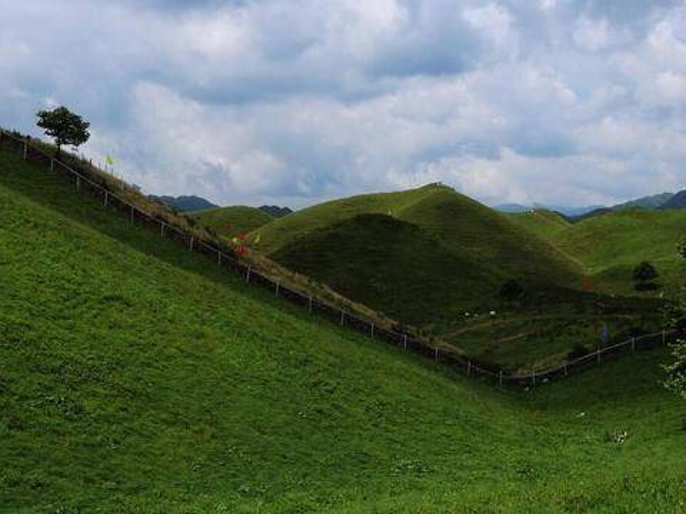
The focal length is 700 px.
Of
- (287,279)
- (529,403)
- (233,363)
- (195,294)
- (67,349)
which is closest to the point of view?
(67,349)

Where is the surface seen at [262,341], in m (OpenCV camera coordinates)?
(-5.23, 5.51, 44.87)

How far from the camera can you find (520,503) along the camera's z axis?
21.0m

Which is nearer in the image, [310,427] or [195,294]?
[310,427]

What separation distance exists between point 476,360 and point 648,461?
35.8 meters

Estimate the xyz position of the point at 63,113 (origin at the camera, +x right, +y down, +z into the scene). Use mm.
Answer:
(-28837, -14817, 70844)

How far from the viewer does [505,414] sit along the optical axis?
4946 cm

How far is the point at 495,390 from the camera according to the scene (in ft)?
200

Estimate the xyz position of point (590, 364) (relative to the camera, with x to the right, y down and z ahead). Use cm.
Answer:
(2229, 972, 6345)

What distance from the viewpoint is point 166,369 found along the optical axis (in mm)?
35081

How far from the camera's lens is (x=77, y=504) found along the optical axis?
22088mm

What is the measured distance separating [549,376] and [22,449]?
165 feet

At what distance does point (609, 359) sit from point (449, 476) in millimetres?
37714

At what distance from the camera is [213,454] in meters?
28.7

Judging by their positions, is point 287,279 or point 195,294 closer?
point 195,294

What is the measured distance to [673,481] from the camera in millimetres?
21586

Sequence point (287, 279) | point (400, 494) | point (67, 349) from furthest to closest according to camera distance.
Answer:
point (287, 279) > point (67, 349) > point (400, 494)

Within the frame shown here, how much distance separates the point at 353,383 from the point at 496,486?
17688mm

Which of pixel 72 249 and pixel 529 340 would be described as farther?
pixel 529 340

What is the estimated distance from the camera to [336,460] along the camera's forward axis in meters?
31.2

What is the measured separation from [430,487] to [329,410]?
10.6 m

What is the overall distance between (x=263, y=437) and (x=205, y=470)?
16.5ft

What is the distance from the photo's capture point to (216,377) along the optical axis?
119ft
